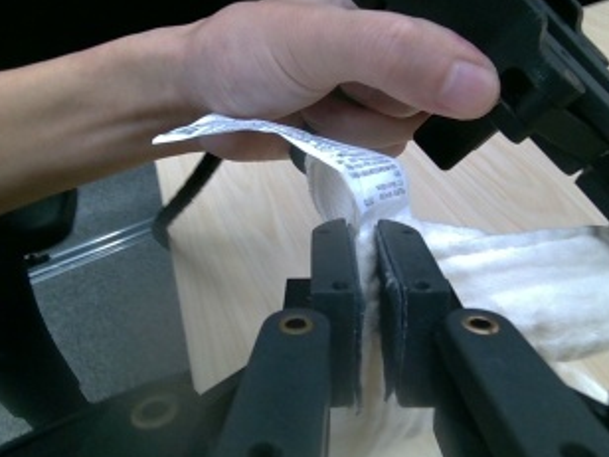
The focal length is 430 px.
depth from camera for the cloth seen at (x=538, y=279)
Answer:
Measured from the camera, the cloth seen at (x=538, y=279) is 11.3 cm away.
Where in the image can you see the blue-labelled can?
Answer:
I'd need a view that shows the blue-labelled can, and this one doesn't.
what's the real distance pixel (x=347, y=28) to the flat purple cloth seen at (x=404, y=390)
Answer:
The camera can't see the flat purple cloth from here.
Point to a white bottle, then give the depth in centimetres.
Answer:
No white bottle in view, so I can't say.
